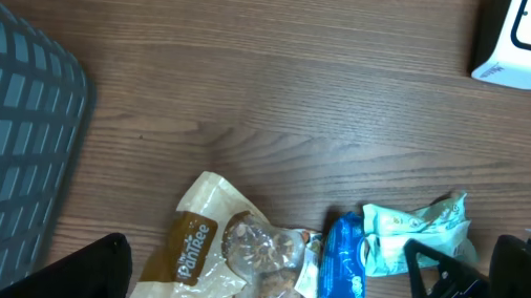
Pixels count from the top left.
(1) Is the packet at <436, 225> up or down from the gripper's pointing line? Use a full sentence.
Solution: For pointing at the packet at <436, 225>, the required vertical shift in the gripper frame is down.
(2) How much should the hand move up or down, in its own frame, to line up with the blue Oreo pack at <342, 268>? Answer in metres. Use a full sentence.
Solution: The gripper's vertical error to the blue Oreo pack at <342, 268>, expressed in its own frame, is 0.206 metres down.
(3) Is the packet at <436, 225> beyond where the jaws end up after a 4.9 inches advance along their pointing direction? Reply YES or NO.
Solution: YES
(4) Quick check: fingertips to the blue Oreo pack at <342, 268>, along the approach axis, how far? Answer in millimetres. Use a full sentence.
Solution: The forward distance from the fingertips along the gripper's axis to the blue Oreo pack at <342, 268> is 182 millimetres.
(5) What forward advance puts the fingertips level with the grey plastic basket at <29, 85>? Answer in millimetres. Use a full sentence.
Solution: The approach-axis offset between the TCP and the grey plastic basket at <29, 85> is 186 millimetres.
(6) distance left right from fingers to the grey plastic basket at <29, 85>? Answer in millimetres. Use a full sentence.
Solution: The side offset from the fingertips to the grey plastic basket at <29, 85> works out to 220 millimetres to the left.
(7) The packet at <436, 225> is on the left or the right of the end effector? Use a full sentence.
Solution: With the gripper as reference, the packet at <436, 225> sits to the right.
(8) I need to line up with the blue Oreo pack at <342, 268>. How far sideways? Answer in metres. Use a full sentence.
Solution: The off-center distance of the blue Oreo pack at <342, 268> from the gripper centerline is 0.037 metres to the right.
